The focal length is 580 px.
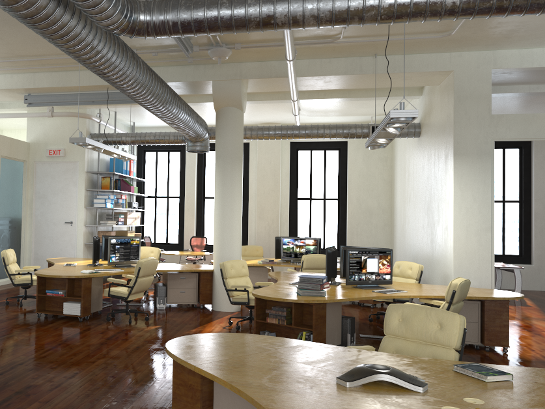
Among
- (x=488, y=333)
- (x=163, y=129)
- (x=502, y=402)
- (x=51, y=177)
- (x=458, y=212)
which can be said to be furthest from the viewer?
(x=163, y=129)

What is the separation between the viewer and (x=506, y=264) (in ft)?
52.8

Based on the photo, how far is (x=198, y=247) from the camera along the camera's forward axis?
16464mm

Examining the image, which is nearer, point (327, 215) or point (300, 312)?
point (300, 312)

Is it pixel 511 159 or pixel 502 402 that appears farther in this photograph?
pixel 511 159

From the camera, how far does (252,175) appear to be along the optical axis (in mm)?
17188

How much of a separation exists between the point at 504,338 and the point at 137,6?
250 inches

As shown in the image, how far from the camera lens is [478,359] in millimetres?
7891

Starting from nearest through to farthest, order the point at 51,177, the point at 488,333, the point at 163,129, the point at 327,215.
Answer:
1. the point at 488,333
2. the point at 51,177
3. the point at 163,129
4. the point at 327,215

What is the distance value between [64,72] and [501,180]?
20.2 meters

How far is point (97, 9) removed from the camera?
180 inches

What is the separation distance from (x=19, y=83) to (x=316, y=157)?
51.7ft

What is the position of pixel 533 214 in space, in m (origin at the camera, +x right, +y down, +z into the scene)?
(6.62, 0.25, 16.79)

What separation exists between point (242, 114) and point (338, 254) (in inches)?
296

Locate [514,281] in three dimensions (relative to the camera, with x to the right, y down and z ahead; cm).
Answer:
(613, 200, 1674)

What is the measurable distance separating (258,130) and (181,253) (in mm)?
4095

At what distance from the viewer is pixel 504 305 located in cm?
837

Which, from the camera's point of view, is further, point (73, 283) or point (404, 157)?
point (404, 157)

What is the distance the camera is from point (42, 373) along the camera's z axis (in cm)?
573

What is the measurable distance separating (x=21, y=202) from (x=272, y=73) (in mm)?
7380

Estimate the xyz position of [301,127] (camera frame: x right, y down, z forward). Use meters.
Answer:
(0.60, -1.69, 13.04)

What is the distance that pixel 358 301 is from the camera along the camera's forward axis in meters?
12.2

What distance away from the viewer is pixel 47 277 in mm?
9031
